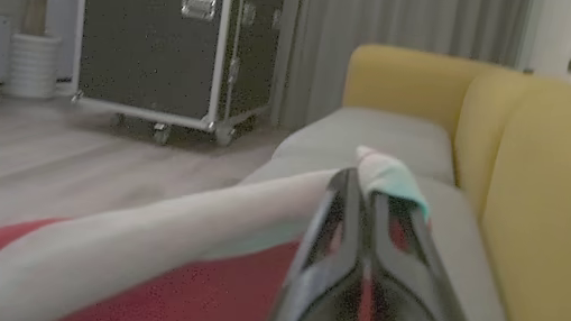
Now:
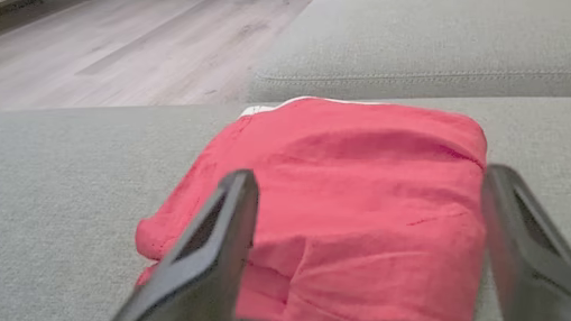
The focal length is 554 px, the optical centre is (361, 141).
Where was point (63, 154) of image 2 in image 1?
out of view
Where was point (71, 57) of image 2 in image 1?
out of view
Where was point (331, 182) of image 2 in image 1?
out of view
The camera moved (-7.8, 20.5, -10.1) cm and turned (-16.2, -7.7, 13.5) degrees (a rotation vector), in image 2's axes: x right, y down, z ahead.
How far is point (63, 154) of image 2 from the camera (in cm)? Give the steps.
Match in image 1: out of view, so can't triangulate
Depth ≈ 43.3 cm
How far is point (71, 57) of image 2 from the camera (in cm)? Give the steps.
Match in image 1: out of view, so can't triangulate
Depth ≈ 204.1 cm
